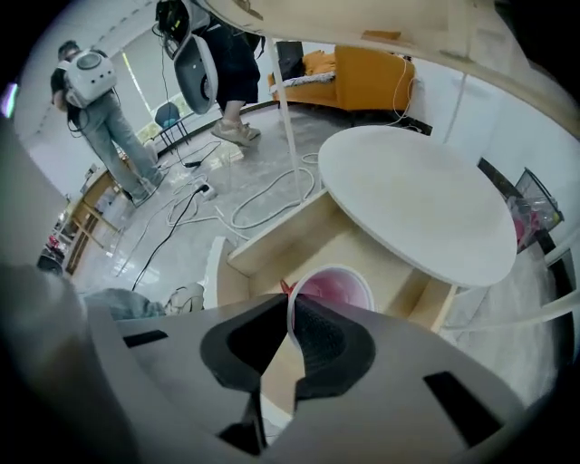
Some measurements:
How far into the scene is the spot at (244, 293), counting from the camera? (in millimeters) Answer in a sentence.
In this image, the depth of the spot at (244, 293) is roughly 198 mm.

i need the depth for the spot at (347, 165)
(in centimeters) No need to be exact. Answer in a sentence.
From the viewpoint of this photo, the spot at (347, 165) is 21 cm away.

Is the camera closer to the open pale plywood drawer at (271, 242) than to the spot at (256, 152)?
Yes.

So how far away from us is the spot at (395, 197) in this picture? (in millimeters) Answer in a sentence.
Looking through the camera, the spot at (395, 197) is about 158 mm away.

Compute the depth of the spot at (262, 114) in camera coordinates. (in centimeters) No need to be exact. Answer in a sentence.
The spot at (262, 114) lies at roughly 161 cm from the camera.

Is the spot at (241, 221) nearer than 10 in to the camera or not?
No.

